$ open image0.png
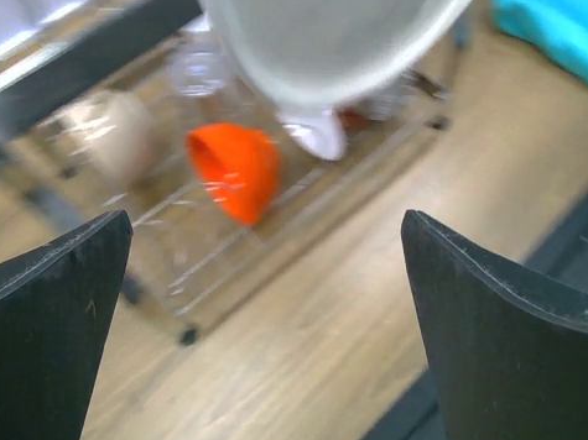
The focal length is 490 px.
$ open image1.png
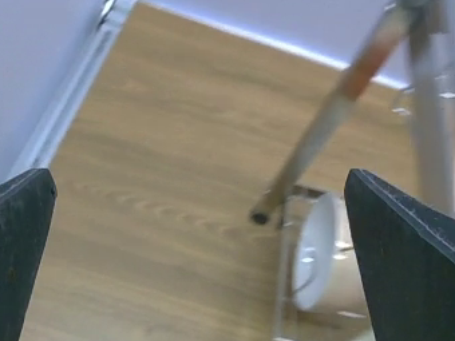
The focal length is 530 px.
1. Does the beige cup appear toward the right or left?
right
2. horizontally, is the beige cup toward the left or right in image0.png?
left
